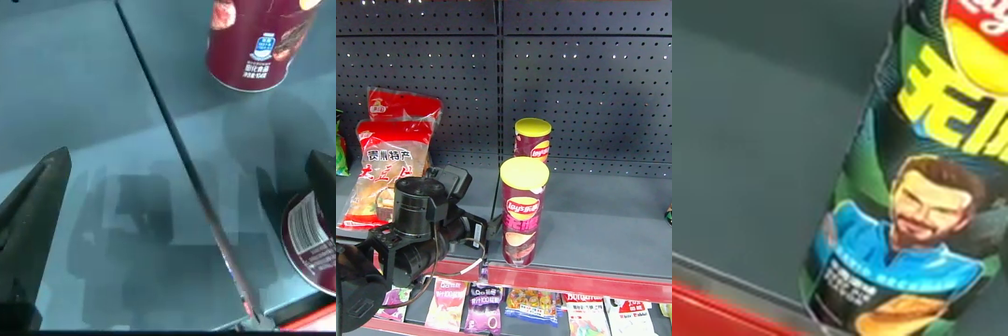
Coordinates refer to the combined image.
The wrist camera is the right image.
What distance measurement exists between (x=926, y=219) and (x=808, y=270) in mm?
73

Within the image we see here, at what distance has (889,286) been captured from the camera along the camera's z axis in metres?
0.261

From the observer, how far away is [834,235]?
0.879ft

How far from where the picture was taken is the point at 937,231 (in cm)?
23.7

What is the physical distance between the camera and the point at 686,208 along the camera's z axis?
327mm

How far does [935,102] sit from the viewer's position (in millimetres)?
211

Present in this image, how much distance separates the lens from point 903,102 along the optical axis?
21.9cm

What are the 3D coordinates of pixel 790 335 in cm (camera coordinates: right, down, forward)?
(-2.0, 6.6, 29.8)

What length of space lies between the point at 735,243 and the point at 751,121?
0.246 feet

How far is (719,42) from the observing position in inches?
15.98

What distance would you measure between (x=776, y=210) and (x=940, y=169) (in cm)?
13.1

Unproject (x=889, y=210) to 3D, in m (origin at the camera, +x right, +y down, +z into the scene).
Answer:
(0.014, 0.014, 0.239)

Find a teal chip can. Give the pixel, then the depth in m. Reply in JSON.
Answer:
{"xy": [999, 102], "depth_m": 0.201}

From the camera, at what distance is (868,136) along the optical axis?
239 millimetres
